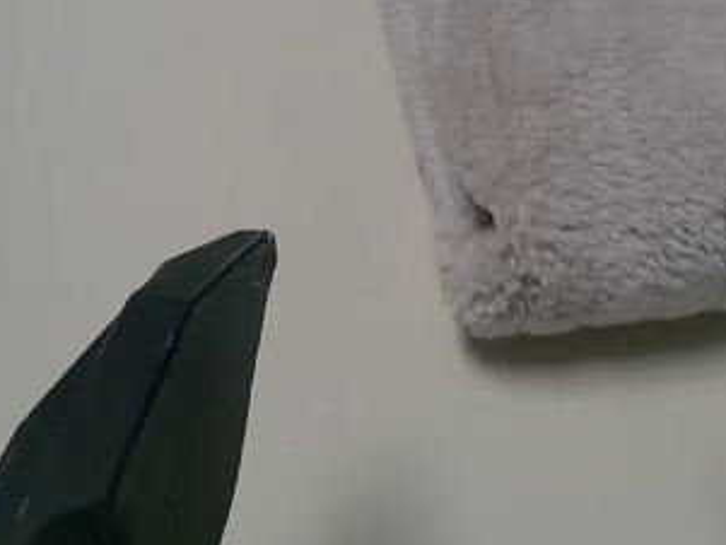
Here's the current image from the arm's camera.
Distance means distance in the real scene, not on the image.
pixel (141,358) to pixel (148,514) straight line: 1.5 centimetres
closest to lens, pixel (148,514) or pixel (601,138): pixel (148,514)
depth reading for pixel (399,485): 17.5 centimetres
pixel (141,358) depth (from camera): 9.3 centimetres
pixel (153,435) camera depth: 8.8 centimetres
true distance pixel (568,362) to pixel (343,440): 4.7 centimetres
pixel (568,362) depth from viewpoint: 18.9 centimetres
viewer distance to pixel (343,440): 17.9 centimetres
